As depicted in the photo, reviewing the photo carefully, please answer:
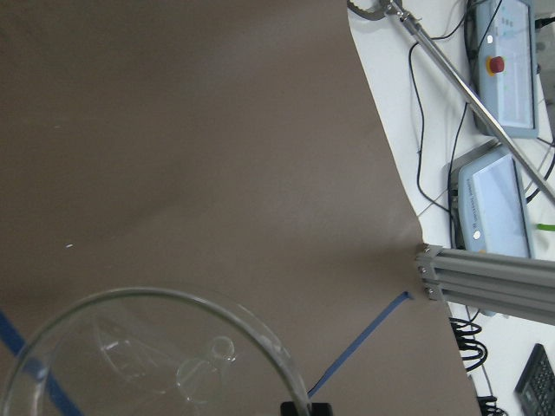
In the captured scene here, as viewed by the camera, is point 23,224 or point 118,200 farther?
point 118,200

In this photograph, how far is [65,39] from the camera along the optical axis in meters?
0.268

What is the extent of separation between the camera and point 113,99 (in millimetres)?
288

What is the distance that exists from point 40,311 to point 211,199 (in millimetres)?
144

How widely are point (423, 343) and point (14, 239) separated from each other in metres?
0.464

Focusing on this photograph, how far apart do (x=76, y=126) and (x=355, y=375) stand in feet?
1.205

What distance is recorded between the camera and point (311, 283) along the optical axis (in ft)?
1.320

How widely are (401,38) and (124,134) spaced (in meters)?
0.508

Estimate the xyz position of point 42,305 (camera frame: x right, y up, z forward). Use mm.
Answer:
(-156, -63, 266)

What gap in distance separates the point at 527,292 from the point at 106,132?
42.4cm

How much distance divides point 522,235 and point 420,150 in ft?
1.118

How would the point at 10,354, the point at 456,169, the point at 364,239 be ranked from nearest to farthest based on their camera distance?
the point at 10,354 → the point at 364,239 → the point at 456,169

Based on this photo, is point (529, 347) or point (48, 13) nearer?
point (48, 13)

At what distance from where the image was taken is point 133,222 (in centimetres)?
29.9

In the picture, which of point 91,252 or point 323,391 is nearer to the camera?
point 91,252

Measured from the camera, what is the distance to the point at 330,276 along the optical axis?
0.418m

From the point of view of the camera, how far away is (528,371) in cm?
89.4

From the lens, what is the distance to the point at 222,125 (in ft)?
1.115

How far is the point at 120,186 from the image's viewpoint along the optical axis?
0.959ft

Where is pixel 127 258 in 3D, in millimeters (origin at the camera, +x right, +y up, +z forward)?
(-110, -36, 297)

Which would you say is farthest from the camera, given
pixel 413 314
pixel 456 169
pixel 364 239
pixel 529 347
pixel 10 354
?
pixel 529 347

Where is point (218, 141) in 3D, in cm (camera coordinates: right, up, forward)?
(-5.0, 5.7, 33.7)

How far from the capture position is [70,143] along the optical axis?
0.895ft
